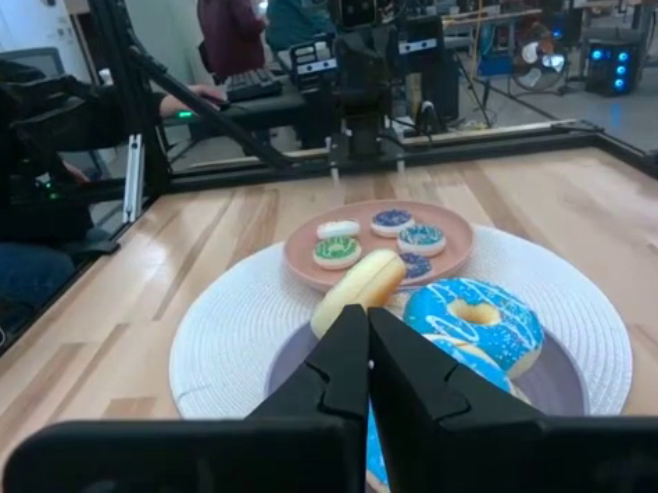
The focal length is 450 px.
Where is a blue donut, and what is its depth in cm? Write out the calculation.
Pixel: (507, 335)
Edge pixels: (419, 290), (540, 349)
Size in pixels = √((540 − 419)² + (349 − 290)²) = 135 px
Actual size ≈ 7.9 cm
Depth = focal length × actual size / size in pixels = 450 × 7.9 / 135 = 26.3 cm
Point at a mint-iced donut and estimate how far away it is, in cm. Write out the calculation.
Pixel: (338, 250)
Edge pixels: (314, 252), (361, 252)
Size in pixels = 361 − 314 = 47 px
Actual size ≈ 4.8 cm
Depth = focal length × actual size / size in pixels = 450 × 4.8 / 47 = 46.0 cm
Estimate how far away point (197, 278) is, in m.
0.493
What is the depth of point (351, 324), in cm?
9.5
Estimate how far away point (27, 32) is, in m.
2.605
